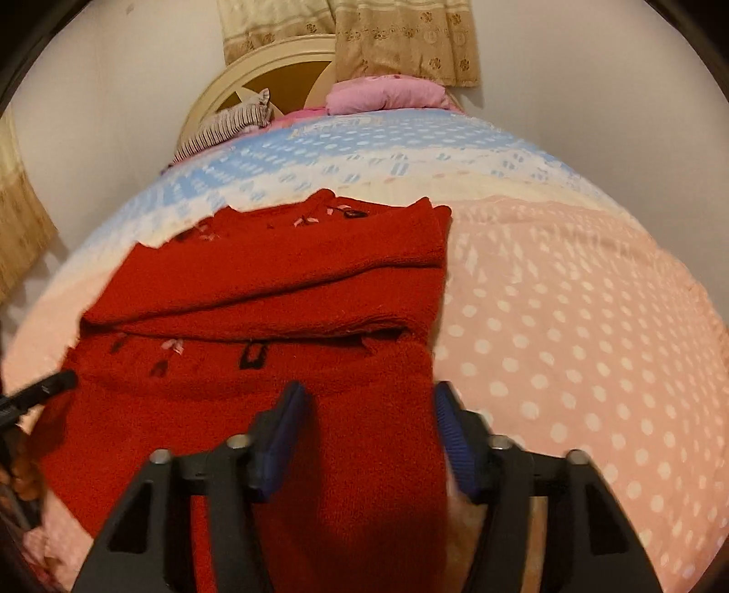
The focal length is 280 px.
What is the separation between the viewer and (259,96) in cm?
118.7

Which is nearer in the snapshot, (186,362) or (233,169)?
(186,362)

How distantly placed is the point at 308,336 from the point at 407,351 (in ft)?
0.189

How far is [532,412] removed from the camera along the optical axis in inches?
4.39

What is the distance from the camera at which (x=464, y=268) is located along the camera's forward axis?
19.5cm

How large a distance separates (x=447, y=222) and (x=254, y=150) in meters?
0.711

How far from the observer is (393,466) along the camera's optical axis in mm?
93

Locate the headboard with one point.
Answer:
(273, 78)

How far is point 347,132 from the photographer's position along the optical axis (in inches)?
24.96

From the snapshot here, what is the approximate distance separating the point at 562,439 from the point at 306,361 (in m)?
0.138

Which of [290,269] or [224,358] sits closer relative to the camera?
[224,358]

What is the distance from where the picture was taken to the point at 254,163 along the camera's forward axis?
1.806 feet

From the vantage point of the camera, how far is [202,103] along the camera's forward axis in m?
1.177

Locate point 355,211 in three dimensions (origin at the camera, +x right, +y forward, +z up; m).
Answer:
(-0.012, 0.278, 0.107)

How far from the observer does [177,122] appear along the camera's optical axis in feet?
4.043

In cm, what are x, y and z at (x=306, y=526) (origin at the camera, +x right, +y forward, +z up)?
(-2.2, 8.0, -7.7)

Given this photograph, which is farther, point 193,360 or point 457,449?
point 193,360

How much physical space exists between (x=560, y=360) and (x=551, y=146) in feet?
6.414
